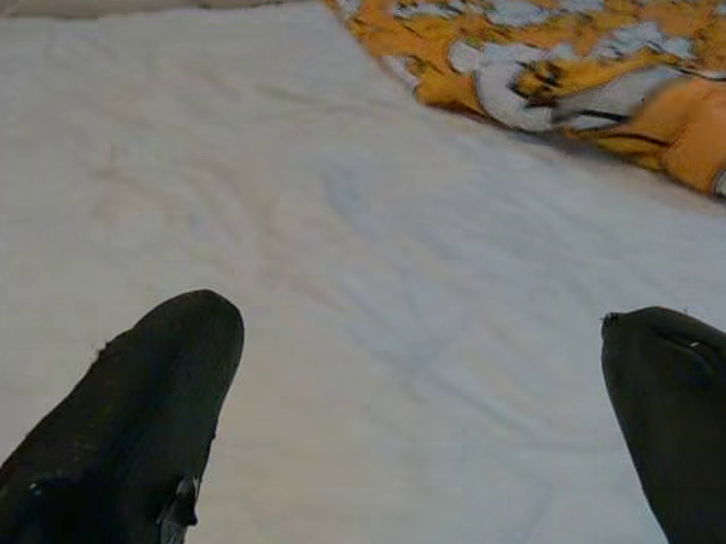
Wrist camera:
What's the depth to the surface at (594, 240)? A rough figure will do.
44 cm.
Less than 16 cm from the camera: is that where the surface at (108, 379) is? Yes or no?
Yes.
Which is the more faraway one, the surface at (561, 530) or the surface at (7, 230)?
The surface at (7, 230).
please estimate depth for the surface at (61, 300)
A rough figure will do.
39 cm.
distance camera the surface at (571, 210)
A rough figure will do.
48 cm.
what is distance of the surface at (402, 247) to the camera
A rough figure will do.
44 cm.
